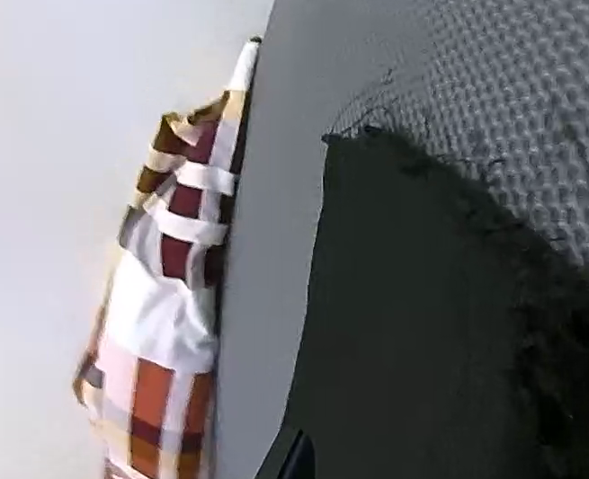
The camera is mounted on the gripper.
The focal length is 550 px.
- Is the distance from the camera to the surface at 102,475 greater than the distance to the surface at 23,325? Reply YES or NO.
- YES
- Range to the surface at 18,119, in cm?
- 65.6 cm
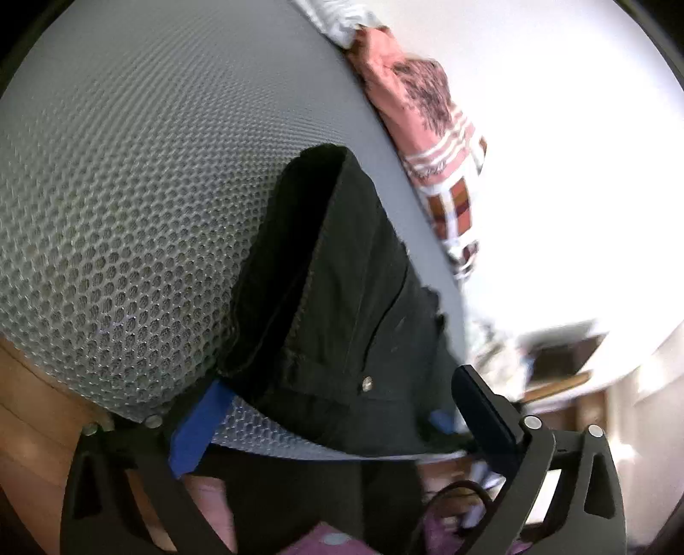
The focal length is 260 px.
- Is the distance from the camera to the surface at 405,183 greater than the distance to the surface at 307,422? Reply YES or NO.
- YES
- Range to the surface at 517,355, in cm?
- 112.4 cm
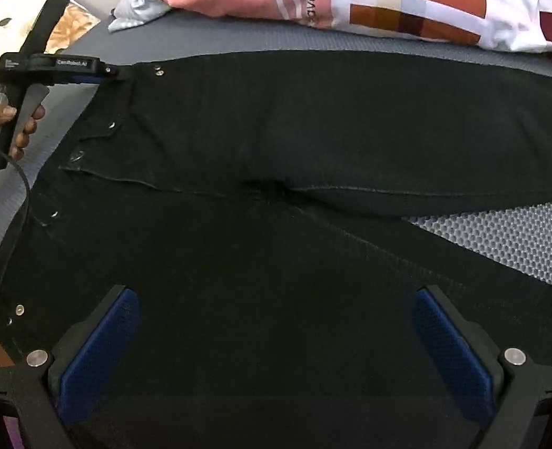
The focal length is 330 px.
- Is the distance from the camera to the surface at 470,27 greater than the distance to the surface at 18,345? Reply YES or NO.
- YES
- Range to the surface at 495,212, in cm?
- 21.4 cm
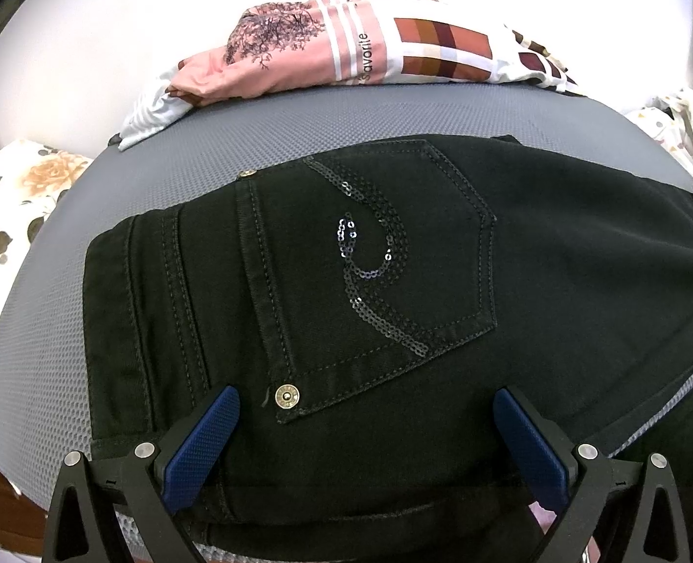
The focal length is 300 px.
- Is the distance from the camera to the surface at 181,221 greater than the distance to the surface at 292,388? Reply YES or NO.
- YES
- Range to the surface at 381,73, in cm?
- 36.2 cm
